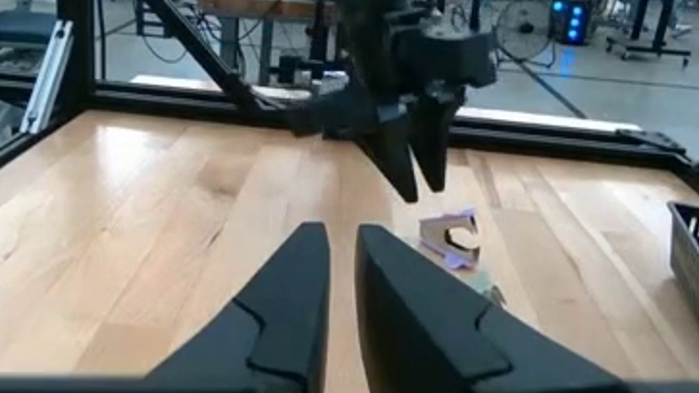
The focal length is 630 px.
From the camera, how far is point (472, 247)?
516 mm

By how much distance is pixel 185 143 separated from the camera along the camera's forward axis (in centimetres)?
68.4

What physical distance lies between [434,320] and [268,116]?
2.329 ft

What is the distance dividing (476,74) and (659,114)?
384.2 cm

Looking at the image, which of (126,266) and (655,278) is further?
(655,278)

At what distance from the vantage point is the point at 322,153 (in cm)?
70.6

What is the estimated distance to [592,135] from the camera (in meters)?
0.811

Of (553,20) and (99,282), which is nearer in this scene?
(99,282)

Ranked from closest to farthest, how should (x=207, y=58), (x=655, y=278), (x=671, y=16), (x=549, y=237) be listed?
(x=655, y=278) < (x=549, y=237) < (x=207, y=58) < (x=671, y=16)

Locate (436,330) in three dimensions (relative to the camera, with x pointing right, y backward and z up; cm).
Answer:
(0.9, -7.2, -1.5)

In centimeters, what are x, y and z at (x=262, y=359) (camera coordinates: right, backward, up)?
(-0.9, -6.2, -1.6)

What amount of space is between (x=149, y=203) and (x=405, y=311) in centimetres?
49.3

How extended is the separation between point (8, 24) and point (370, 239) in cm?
265.1

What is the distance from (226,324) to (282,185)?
0.541 metres

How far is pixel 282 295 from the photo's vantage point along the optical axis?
0.076 metres

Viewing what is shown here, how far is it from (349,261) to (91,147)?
1.082 ft

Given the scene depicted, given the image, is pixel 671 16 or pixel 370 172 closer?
pixel 370 172

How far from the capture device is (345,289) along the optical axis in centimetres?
45.1

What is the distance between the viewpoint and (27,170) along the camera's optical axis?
0.572 metres

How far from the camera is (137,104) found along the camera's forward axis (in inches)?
30.12

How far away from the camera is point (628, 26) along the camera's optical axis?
5.065 m

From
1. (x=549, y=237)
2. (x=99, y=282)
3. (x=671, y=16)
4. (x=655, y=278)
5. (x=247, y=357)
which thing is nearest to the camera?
(x=247, y=357)

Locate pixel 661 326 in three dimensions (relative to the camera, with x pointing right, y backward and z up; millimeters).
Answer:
(213, -460, -88)
